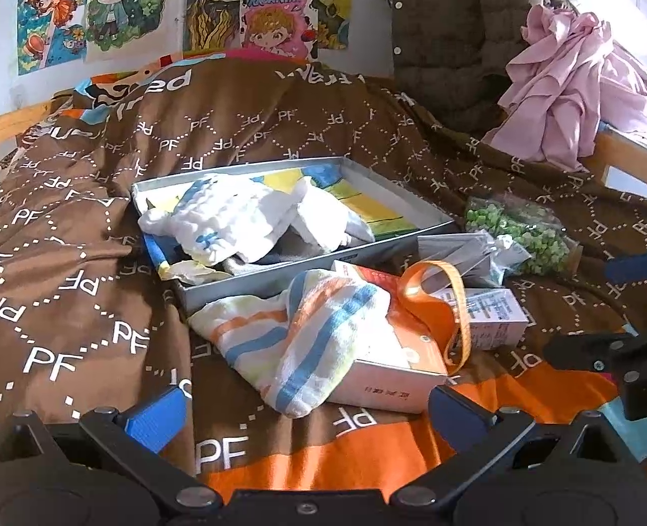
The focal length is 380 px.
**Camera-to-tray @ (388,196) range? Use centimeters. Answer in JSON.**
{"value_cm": 56.3}

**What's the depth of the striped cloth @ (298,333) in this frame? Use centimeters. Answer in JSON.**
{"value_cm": 24.6}

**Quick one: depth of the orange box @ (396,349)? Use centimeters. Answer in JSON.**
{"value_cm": 25.3}

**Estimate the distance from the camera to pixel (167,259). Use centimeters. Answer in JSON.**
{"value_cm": 32.1}

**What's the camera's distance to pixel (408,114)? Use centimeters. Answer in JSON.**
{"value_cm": 79.4}

